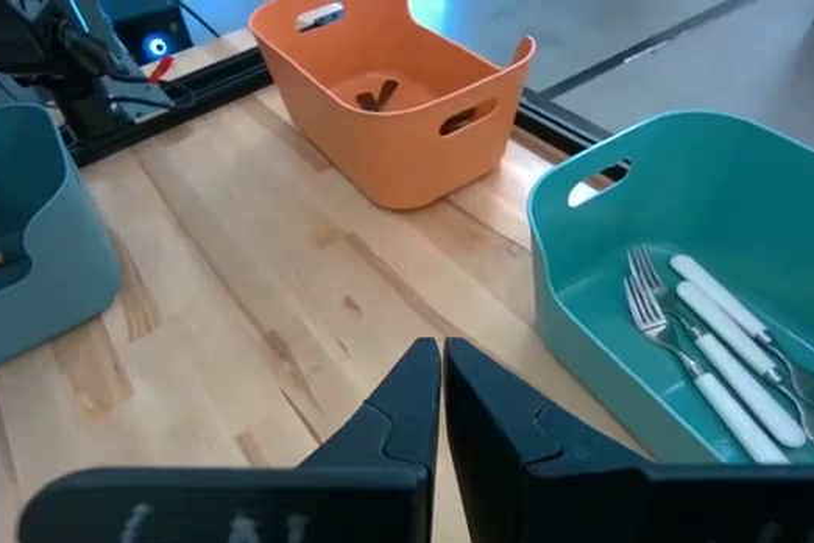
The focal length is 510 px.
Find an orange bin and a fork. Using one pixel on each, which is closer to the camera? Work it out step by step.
Orange bin: pixel (412, 147), depth ≈ 41.2 cm
Fork: pixel (651, 322), depth ≈ 37.3 cm
Depths: 37.3 < 41.2
Answer: fork
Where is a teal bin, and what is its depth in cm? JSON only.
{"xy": [732, 197], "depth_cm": 36.7}
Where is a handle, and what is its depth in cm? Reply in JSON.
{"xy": [780, 423], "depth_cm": 31.3}
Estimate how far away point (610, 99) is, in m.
2.082
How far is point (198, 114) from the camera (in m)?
0.627
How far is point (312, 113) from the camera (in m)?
0.477
